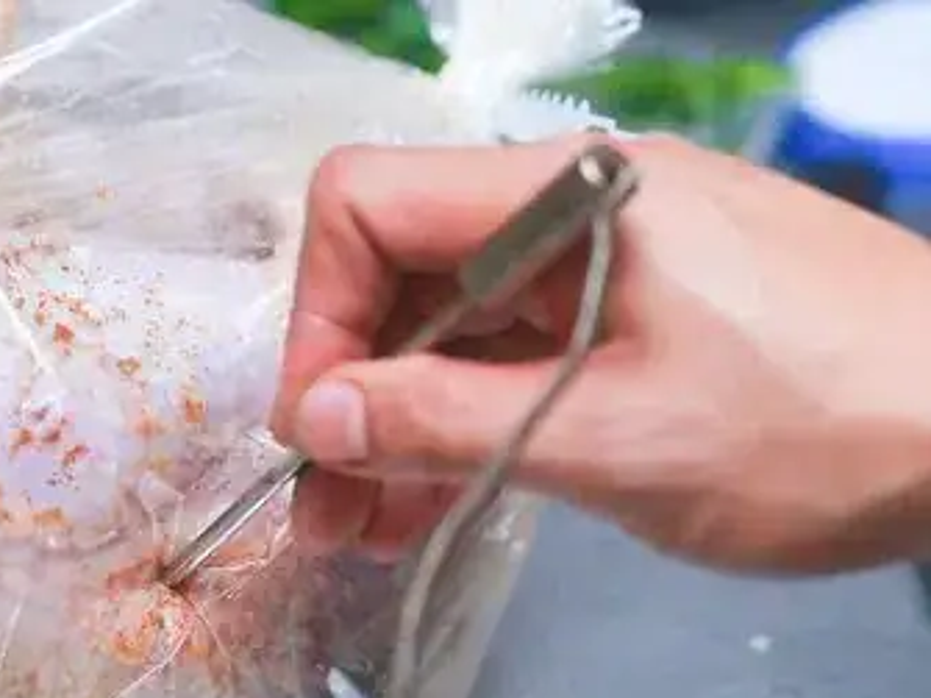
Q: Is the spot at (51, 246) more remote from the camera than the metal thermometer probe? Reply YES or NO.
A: YES
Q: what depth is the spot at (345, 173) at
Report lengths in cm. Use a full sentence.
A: In this image, the depth of the spot at (345, 173) is roughly 61.2 centimetres.
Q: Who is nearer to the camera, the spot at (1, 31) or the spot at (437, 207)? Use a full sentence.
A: Between the spot at (1, 31) and the spot at (437, 207), the one that comes first in depth is the spot at (437, 207).
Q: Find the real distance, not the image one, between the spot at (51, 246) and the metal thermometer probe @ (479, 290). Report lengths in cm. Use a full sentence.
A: Between the spot at (51, 246) and the metal thermometer probe @ (479, 290), the distance is 14.4 centimetres.
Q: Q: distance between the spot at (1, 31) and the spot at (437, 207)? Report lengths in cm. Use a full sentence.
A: The segment joining the spot at (1, 31) and the spot at (437, 207) has a length of 16.4 centimetres.
